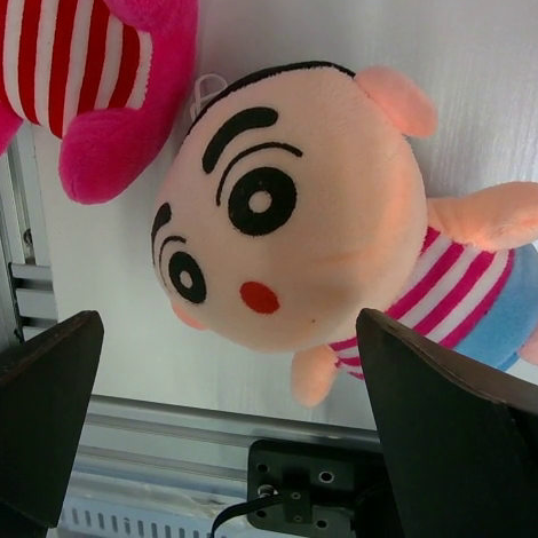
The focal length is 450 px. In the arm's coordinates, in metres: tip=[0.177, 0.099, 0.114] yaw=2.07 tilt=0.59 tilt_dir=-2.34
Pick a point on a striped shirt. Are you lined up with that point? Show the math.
Striped shirt: at (49, 52)
Going straight down, the gripper lands at: (232, 310)
Error right in the image ≈ -0.077 m
Error up in the image ≈ 0.090 m
Image right, in the arm's axes = (cos(yaw), sin(yaw)) = (cos(2.07), sin(2.07)) = (-0.479, 0.878)
Image up, in the arm's axes = (-sin(yaw), cos(yaw)) = (-0.878, -0.479)
Move = error right × image right + error up × image up = -0.077 × (-0.479, 0.878) + 0.090 × (-0.878, -0.479) = (-0.042, -0.111) m
Goal = tip + move = (0.177, 0.099) + (-0.042, -0.111) = (0.135, -0.012) m
Distance to move = √((-0.042)² + (-0.111)²) = 0.119 m
Lined up (within 0.02 m)? 0.119 ≥ 0.02, so no
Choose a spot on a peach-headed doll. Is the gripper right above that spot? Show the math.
Peach-headed doll: at (299, 222)
Going straight down, the gripper lands at: (232, 310)
Error right in the image ≈ 0.022 m
Error up in the image ≈ 0.034 m
Image right, in the arm's axes = (cos(yaw), sin(yaw)) = (cos(2.07), sin(2.07)) = (-0.479, 0.878)
Image up, in the arm's axes = (-sin(yaw), cos(yaw)) = (-0.878, -0.479)
Move = error right × image right + error up × image up = 0.022 × (-0.479, 0.878) + 0.034 × (-0.878, -0.479) = (-0.040, 0.003) m
Goal = tip + move = (0.177, 0.099) + (-0.040, 0.003) = (0.137, 0.102) m
Distance to move = √((-0.040)² + 0.003²) = 0.040 m
Lined up (within 0.02 m)? 0.040 ≥ 0.02, so no
